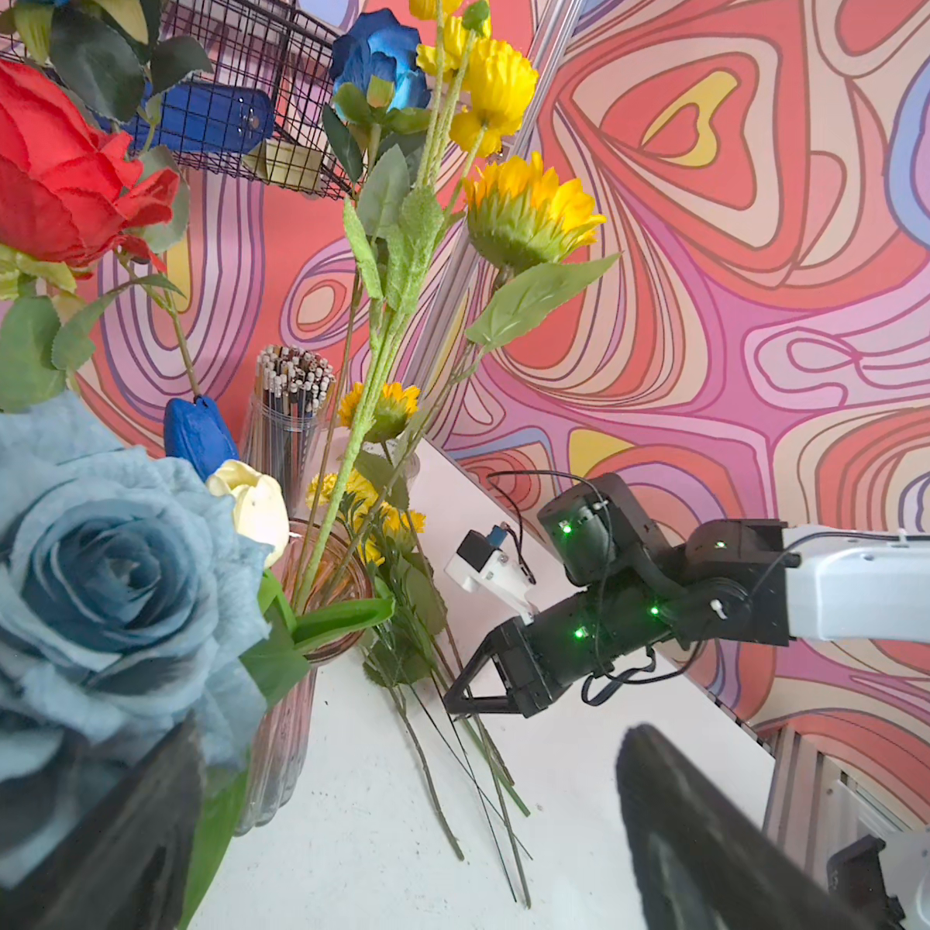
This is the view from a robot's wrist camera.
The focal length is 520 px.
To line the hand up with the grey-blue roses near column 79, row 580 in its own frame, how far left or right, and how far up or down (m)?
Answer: 0.064 metres left, then 0.023 metres up
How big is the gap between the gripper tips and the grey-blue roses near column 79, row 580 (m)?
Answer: 0.070 metres
